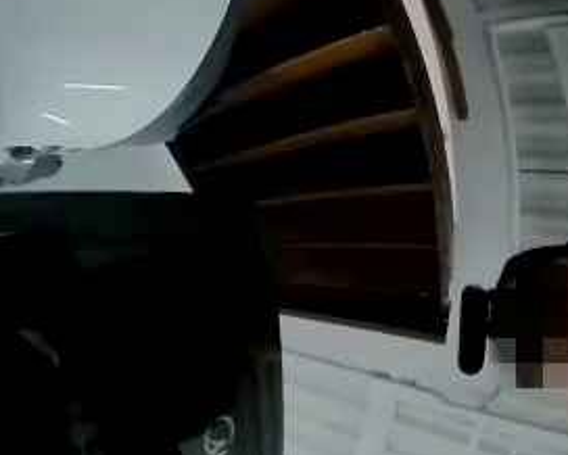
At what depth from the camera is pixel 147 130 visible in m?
0.421

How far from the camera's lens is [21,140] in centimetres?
30.0

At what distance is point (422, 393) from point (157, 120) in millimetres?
1796

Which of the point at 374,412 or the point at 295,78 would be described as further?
the point at 374,412

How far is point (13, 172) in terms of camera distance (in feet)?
2.688

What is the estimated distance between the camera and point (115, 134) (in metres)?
0.396

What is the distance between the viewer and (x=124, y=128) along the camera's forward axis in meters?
0.386

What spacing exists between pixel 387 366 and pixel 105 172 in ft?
6.025

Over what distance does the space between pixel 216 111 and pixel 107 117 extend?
1420 millimetres

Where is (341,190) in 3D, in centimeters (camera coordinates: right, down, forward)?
(25.7, -16.5, 155.0)

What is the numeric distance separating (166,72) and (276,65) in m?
1.068

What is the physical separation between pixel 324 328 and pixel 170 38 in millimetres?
1828

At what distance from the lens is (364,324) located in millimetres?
1865

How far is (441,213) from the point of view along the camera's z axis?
1.339m

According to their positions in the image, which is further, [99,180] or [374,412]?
[374,412]

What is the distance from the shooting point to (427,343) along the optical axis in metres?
1.589

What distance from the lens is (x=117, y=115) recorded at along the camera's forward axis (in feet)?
1.166

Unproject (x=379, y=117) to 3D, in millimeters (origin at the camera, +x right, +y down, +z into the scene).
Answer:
(355, -404, 1264)

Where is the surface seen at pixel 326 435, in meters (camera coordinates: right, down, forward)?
(0.441, 1.557, 2.215)

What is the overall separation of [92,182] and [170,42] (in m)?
1.407
